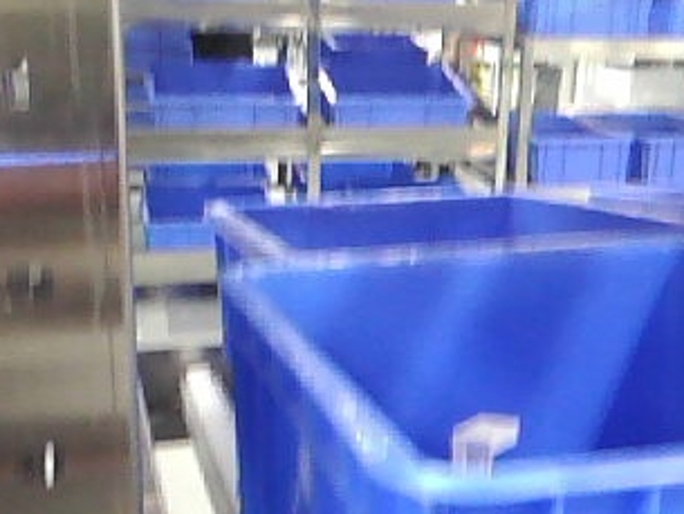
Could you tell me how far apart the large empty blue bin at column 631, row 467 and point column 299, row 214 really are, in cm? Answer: Straight line: 74.3 centimetres.
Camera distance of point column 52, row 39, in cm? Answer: Roughly 26.1 centimetres from the viewpoint.
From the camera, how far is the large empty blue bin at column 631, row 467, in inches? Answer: Looks like 11.2 inches.
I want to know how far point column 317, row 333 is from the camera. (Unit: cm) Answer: 68.0 centimetres, roughly.
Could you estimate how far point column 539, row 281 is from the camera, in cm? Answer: 71.0 centimetres.
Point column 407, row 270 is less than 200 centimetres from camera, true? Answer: Yes
